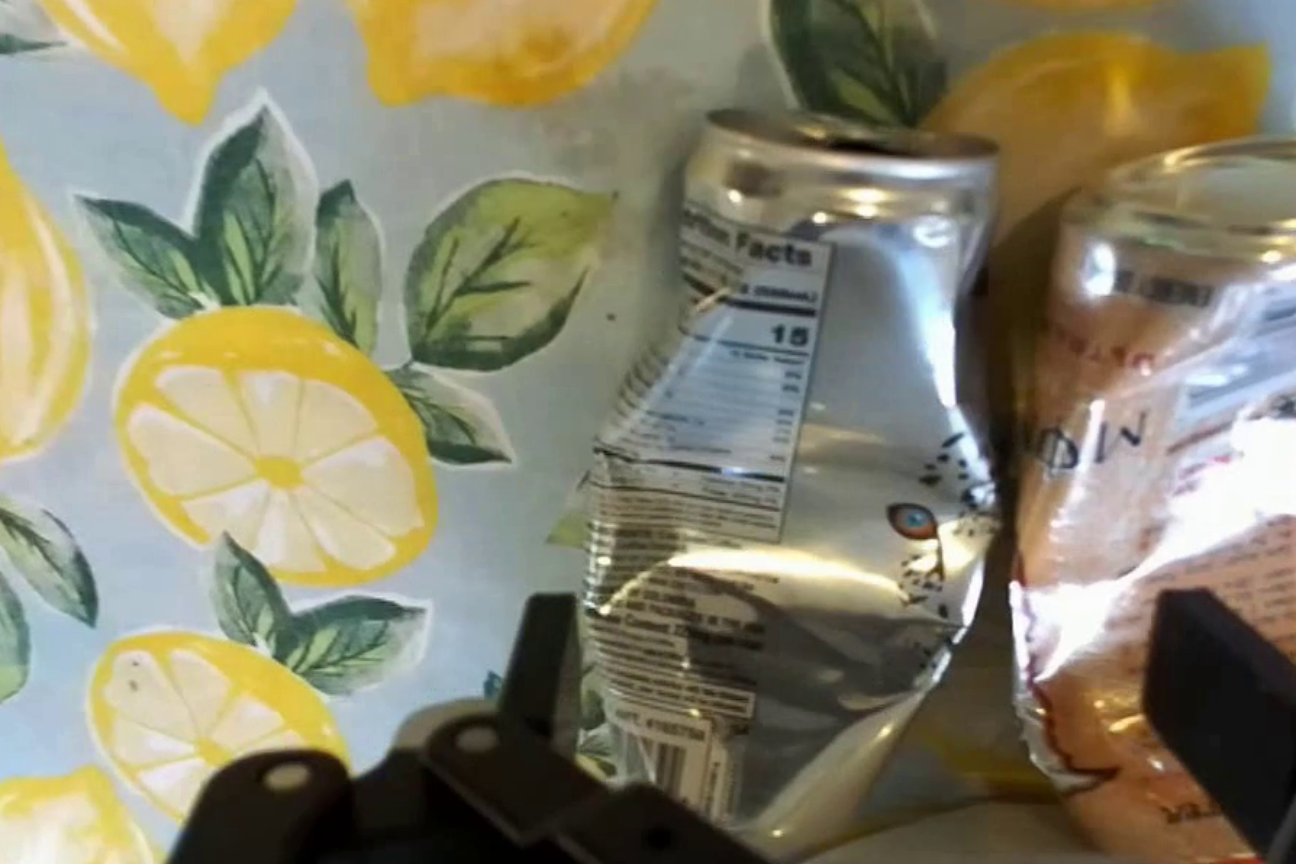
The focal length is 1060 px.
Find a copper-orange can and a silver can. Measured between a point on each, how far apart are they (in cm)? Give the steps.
Copper-orange can: pixel (1215, 390), depth ~ 19.0 cm
Silver can: pixel (780, 406), depth ~ 19.9 cm
Difference in the image plane ~ 7.7 cm
Depth difference = 19.9 - 19.0 = 0.9 cm
Distance = sqrt(difference in the image plane**2 + depth difference**2) = sqrt(7.7**2 + 0.9**2) = 7.8 cm
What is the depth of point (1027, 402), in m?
0.21
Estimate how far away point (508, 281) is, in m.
0.24
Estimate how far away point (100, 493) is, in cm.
27.8
